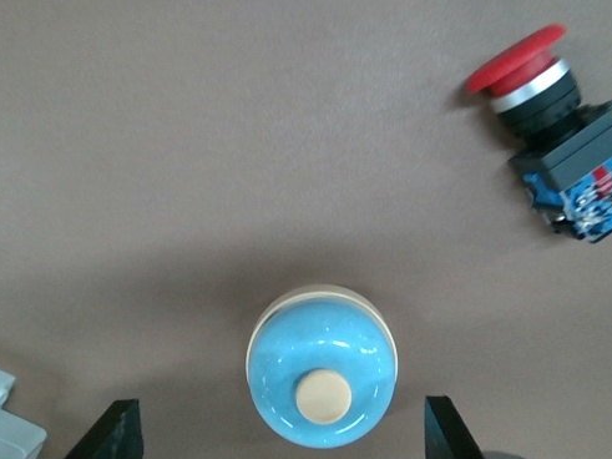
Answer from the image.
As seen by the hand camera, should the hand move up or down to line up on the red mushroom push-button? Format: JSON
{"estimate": "up"}
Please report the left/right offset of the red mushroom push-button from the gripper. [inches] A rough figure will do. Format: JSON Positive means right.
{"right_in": 4}
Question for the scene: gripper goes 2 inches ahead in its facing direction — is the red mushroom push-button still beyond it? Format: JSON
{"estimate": false}
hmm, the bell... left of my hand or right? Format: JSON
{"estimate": "right"}
